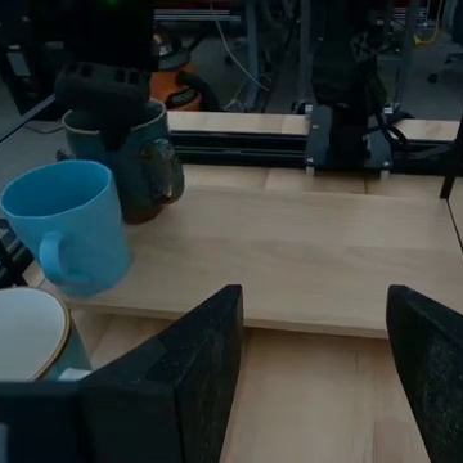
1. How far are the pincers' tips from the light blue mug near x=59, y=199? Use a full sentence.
Measured from the fingertips, the light blue mug near x=59, y=199 is 34.3 centimetres away.
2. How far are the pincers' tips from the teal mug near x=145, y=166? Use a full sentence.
Measured from the fingertips, the teal mug near x=145, y=166 is 32.4 centimetres away.
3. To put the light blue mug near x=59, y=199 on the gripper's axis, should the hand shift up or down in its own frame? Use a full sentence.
To aim directly at the light blue mug near x=59, y=199, the end effector must shift, in its own frame, down.
